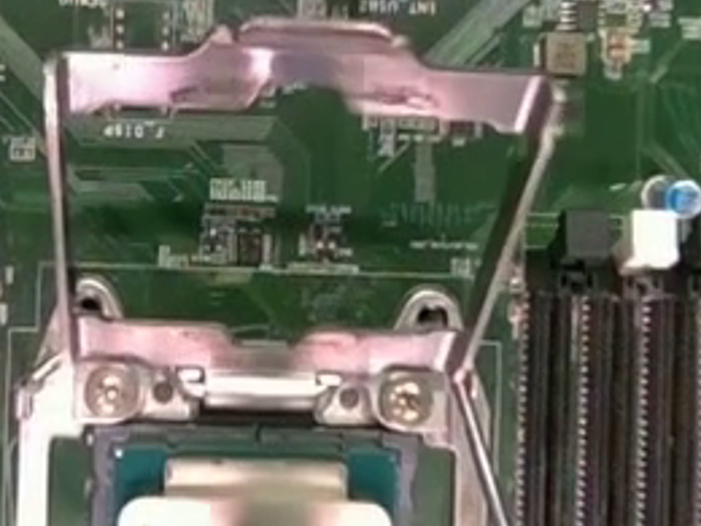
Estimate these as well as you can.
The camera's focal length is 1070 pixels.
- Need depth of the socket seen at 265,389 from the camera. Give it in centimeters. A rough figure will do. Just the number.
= 17
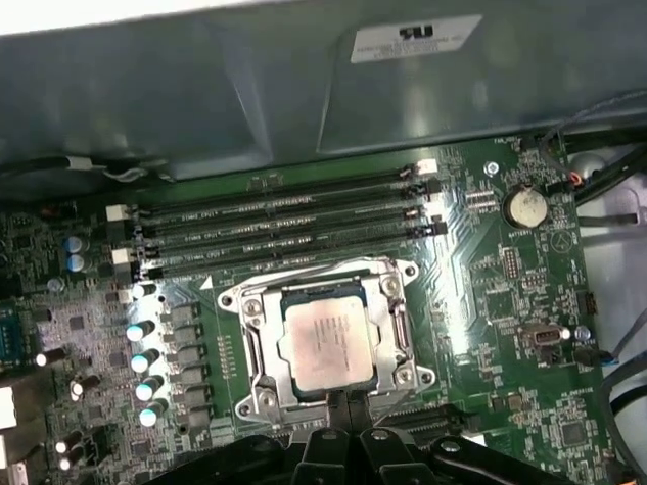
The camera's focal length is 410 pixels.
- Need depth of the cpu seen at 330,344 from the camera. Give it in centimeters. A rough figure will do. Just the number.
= 20
